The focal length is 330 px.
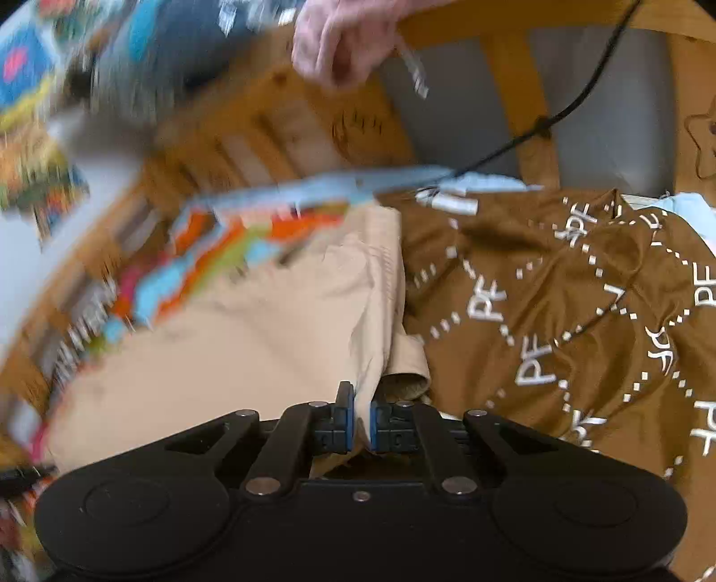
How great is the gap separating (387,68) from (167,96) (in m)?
0.451

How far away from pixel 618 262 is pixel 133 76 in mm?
786

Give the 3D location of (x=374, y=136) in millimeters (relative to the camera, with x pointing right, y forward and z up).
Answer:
(17, 407, 232)

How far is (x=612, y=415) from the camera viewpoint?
0.140 meters

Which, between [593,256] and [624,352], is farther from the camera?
[593,256]

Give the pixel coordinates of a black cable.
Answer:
(563, 115)

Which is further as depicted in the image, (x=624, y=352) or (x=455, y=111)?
(x=455, y=111)

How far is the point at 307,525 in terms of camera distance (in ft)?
0.154

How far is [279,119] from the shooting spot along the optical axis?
49.5 cm

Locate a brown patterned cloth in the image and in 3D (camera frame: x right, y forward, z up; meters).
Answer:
[582,322], at (0.131, 0.168, -0.008)

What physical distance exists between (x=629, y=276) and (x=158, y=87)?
73.8 cm

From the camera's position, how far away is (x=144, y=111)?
20.32 inches

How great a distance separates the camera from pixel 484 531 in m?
0.044

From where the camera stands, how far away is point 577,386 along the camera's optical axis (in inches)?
6.10

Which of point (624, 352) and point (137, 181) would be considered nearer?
point (624, 352)

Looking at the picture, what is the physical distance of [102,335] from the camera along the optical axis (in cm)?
64.0

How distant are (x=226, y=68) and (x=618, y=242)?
0.600 m

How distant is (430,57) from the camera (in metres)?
0.274

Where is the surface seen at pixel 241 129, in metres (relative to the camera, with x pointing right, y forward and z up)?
(-0.223, 0.527, 0.334)
